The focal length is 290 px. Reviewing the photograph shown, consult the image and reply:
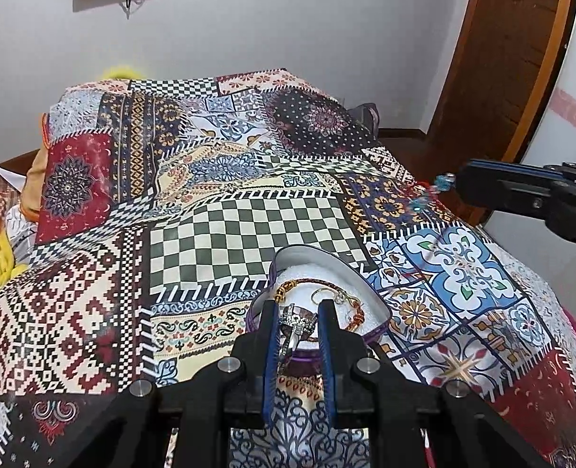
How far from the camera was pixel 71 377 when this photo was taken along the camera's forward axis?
5.94 inches

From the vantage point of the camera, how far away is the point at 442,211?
36.3 centimetres

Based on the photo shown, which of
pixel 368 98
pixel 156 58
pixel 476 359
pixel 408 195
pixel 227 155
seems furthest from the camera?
pixel 368 98

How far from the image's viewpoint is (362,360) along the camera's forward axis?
0.08m

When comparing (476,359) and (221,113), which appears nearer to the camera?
(476,359)

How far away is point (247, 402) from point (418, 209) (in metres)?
0.34

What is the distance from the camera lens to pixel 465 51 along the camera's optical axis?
4.705 ft

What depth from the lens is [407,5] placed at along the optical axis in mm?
1263

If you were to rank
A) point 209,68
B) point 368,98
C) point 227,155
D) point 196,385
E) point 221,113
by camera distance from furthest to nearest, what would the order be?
point 368,98 → point 209,68 → point 221,113 → point 227,155 → point 196,385

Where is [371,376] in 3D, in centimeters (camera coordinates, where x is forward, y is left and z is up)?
(7.3, -2.3, -4.0)

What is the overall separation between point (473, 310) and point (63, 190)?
24.69 inches

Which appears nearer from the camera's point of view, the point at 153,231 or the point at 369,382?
the point at 369,382

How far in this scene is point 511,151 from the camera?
902 mm

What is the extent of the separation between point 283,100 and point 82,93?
0.49 metres

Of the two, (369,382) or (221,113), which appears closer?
(369,382)

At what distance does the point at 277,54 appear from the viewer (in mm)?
1292

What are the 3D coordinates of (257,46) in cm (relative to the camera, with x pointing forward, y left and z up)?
(122.5, 15.9, 93.1)

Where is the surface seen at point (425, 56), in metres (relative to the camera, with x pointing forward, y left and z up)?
(1.585, -0.942, 1.247)

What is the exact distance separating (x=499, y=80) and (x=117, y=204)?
79.70 inches

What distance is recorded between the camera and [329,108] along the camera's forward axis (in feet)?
2.27

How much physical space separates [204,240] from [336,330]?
0.594 feet

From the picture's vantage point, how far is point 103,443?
0.04 meters

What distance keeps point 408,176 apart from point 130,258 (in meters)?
0.54
